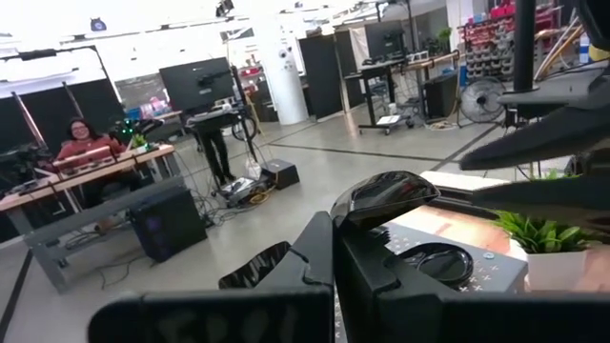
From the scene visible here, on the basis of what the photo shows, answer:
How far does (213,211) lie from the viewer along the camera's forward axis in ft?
10.467

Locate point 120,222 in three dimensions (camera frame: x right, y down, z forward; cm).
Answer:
(-176.1, 45.3, 288.1)

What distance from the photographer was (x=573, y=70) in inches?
35.75

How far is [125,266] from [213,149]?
4.664 ft

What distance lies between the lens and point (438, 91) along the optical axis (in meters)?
4.094

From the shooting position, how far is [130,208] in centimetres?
254.0

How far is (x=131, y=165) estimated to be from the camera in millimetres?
2614

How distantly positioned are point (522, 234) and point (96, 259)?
344.9 centimetres

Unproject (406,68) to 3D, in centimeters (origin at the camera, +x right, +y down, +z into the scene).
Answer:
(135.4, -145.7, 421.7)

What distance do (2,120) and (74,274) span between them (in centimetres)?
176.0

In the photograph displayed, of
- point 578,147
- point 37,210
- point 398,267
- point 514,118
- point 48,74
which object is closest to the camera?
point 398,267

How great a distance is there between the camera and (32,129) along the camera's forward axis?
3.180 m

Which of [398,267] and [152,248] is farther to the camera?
[152,248]

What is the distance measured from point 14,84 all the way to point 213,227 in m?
2.555

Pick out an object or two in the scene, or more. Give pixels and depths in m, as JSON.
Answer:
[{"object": "glossy black mini plate", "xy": [391, 191], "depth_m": 0.104}]

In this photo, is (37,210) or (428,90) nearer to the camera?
(37,210)

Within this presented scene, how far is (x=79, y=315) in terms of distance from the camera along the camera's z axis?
2.109m

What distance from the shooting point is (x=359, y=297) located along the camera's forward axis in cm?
7.2
